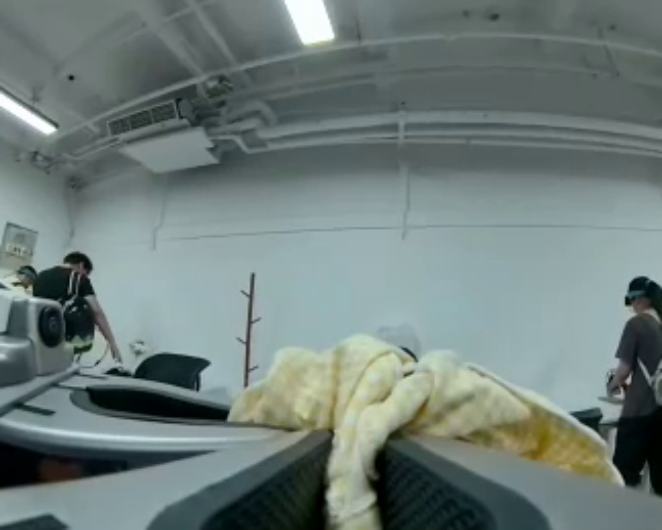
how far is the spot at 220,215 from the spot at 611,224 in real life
Around 345 cm.

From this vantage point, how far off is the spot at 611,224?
Around 193 cm.

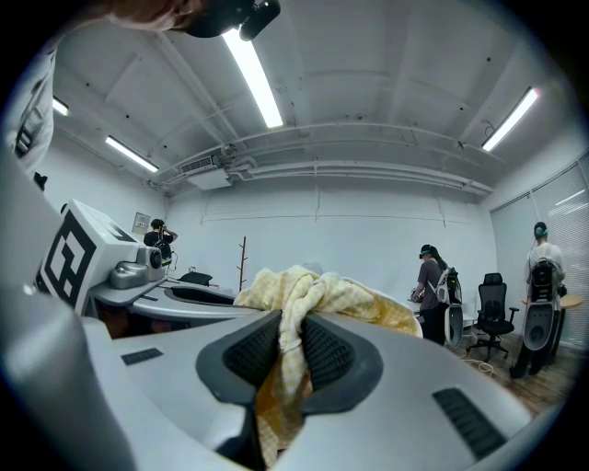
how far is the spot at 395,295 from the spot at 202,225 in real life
Around 389 cm.

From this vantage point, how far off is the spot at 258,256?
Around 234 cm.

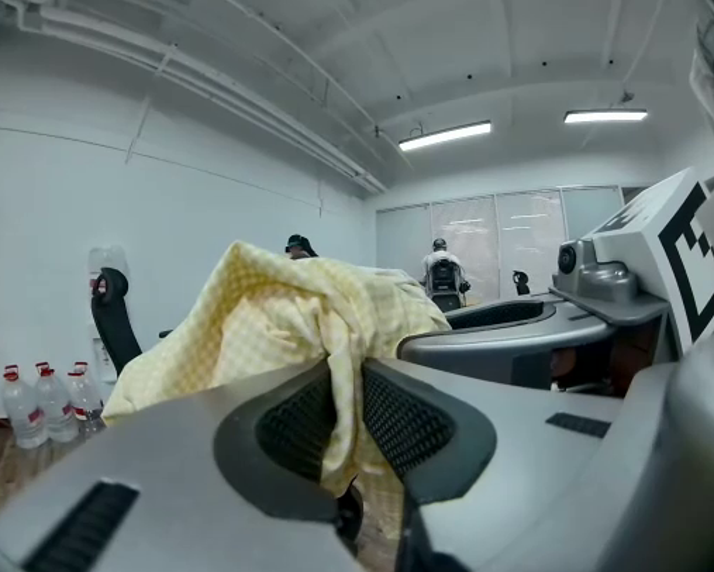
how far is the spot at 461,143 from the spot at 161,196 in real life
Around 417 cm.

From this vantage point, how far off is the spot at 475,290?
Around 319 cm.

